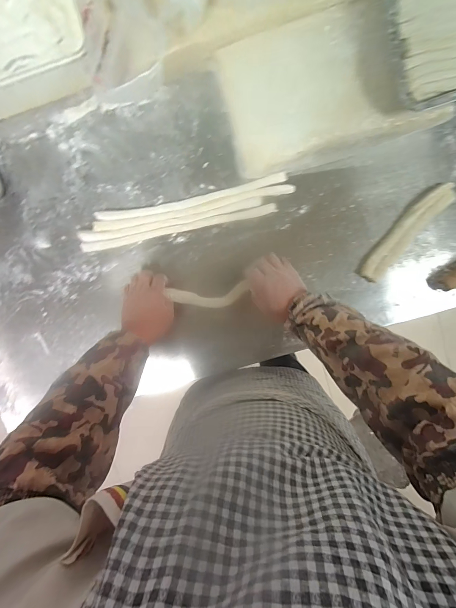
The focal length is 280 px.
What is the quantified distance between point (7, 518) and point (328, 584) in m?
0.27

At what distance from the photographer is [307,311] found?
0.45m

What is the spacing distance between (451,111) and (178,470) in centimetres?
68.3

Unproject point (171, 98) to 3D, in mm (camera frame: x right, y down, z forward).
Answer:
(-107, -389, 530)

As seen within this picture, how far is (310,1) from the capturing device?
17.13 inches

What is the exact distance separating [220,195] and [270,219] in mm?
108

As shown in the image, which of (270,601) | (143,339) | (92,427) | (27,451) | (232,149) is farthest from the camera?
(232,149)

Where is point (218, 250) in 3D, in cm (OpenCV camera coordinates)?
(-1.8, -10.6, 56.3)

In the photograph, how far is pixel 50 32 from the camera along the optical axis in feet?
1.67

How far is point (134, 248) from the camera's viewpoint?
0.56 metres

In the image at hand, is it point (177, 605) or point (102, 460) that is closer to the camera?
point (177, 605)

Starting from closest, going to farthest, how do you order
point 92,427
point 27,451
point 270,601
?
point 270,601
point 27,451
point 92,427

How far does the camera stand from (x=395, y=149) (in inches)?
20.82

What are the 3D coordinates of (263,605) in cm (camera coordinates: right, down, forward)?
(1.8, 15.2, 14.2)

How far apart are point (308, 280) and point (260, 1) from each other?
0.46 m

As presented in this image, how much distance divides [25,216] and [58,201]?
2.82 inches

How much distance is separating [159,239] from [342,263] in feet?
1.22

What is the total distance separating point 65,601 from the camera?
0.580 feet

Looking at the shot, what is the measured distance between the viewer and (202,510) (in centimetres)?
19.9

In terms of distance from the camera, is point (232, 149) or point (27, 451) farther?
point (232, 149)

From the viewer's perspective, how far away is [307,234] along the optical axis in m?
0.56

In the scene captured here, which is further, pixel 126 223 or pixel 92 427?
pixel 126 223

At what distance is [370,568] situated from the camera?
0.15m
